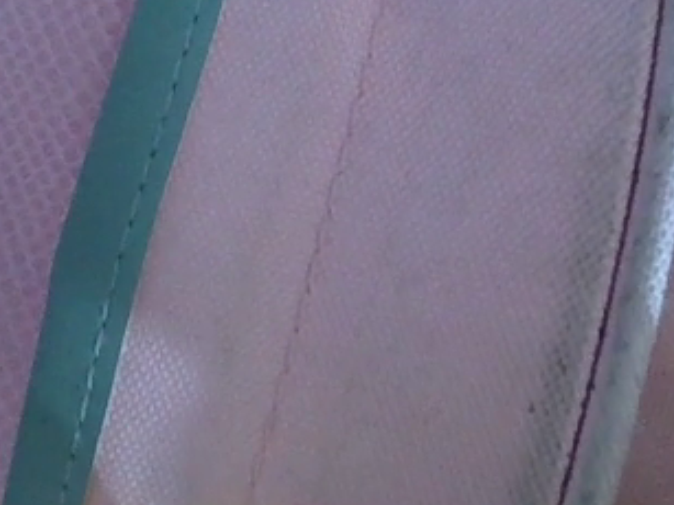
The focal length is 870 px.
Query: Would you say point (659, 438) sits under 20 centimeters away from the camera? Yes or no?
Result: yes
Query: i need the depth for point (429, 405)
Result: 9.4 centimeters
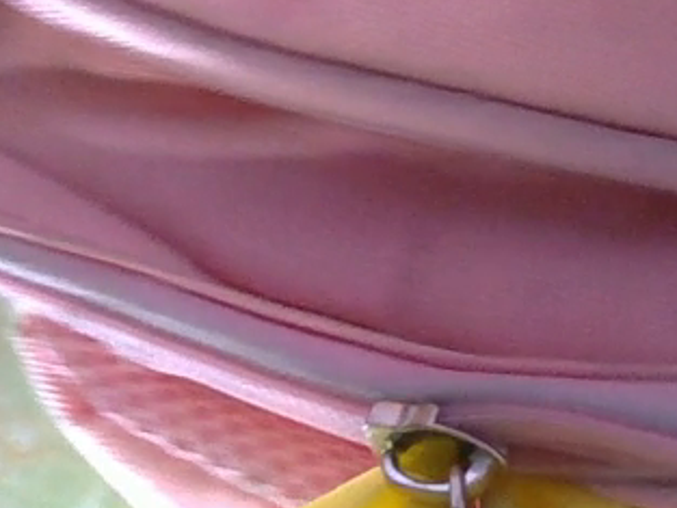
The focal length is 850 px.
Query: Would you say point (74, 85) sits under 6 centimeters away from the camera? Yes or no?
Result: no
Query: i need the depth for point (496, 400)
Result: 9.6 centimeters
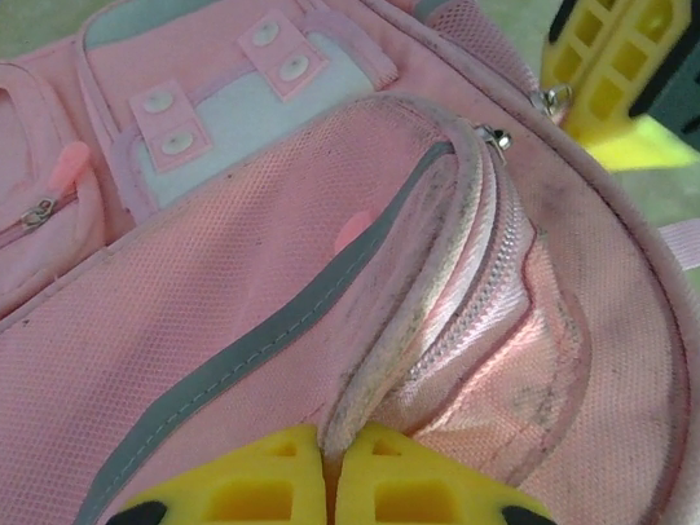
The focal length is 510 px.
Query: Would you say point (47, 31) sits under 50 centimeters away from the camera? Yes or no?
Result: yes
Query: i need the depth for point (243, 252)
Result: 16.3 centimeters
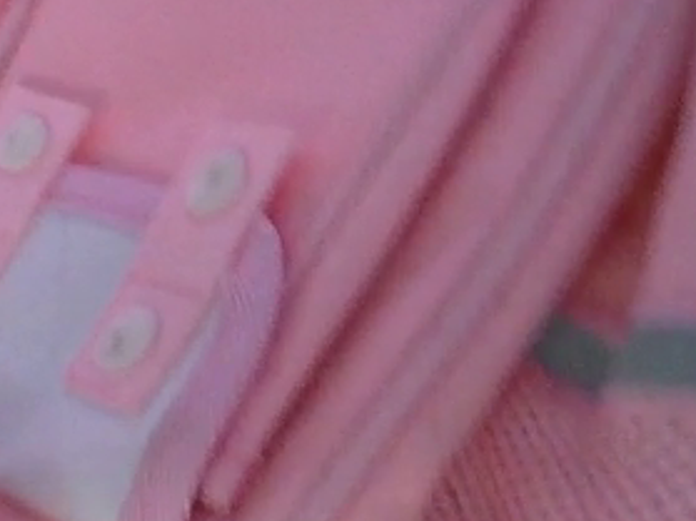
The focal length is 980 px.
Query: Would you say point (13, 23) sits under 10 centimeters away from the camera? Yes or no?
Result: no
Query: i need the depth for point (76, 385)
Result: 16.9 centimeters
